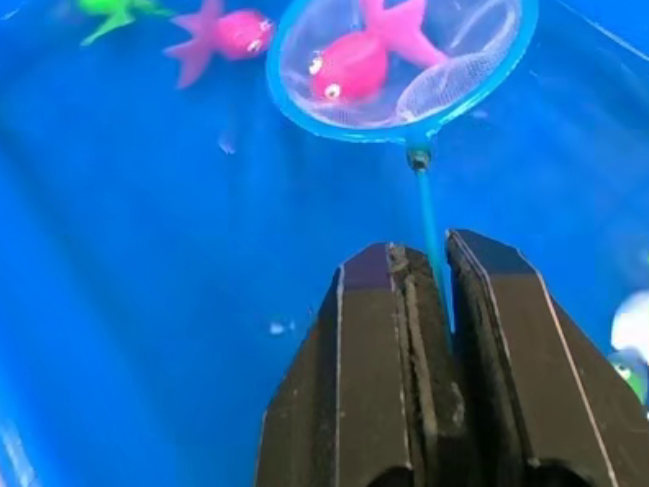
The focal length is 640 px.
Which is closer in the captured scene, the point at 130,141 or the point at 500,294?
the point at 500,294

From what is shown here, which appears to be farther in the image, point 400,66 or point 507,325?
point 400,66

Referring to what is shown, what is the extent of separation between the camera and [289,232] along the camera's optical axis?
0.194 m

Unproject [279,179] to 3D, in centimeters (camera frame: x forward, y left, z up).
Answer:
(20.2, 1.4, 2.0)

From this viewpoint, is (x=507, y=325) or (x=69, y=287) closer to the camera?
(x=507, y=325)

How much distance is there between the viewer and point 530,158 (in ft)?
0.586

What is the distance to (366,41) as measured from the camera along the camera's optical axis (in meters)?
0.170

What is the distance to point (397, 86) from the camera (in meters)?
0.164

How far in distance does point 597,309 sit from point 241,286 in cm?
10.0

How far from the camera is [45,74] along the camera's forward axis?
252mm

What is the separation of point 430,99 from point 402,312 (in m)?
0.096

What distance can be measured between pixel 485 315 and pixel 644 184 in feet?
0.396

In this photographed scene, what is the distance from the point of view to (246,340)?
186 millimetres

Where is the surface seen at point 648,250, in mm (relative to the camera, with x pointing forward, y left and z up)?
(159, -84, -2)

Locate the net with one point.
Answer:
(402,36)

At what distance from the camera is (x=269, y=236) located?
7.73 inches

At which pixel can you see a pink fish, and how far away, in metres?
[354,59], 0.171 metres

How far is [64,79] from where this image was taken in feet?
0.812

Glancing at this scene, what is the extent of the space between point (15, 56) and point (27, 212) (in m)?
0.077
